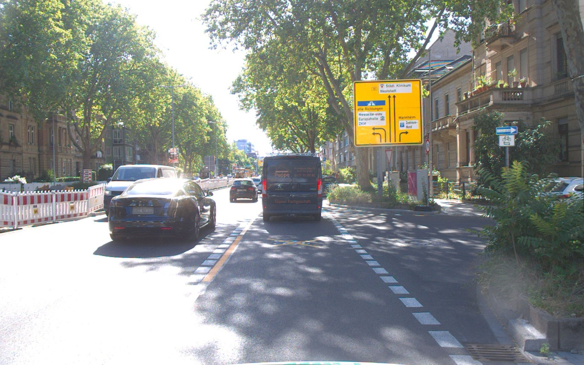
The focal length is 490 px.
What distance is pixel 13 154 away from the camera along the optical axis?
187 ft

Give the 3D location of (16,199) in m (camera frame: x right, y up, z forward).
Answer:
(-8.06, -0.54, 14.12)

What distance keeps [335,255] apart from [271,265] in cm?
169

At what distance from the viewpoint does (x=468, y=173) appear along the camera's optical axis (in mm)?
28980

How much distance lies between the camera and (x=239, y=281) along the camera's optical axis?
24.0ft

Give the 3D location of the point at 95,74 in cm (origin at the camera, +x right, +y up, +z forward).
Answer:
(-2401, 1193, 5853)

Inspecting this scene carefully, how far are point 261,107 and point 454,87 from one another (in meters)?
29.2

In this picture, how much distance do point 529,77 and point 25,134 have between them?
56853 mm

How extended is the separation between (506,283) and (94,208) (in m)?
16.9

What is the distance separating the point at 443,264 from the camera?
876 cm

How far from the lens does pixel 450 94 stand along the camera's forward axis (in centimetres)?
3948

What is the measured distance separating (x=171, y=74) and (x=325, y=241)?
5366 cm

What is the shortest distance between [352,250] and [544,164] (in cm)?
1496

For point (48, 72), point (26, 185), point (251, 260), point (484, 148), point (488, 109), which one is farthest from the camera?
point (26, 185)

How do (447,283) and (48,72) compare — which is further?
(48,72)

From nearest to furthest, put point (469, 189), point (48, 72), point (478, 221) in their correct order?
point (478, 221), point (469, 189), point (48, 72)

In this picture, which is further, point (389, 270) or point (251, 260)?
point (251, 260)

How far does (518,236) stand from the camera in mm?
6035

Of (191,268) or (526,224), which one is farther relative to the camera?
(191,268)

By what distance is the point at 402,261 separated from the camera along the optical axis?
9180mm

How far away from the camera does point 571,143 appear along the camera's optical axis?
2269cm

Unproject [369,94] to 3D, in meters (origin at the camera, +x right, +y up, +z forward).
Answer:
(3.60, 4.00, 24.32)

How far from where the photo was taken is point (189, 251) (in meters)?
10.2
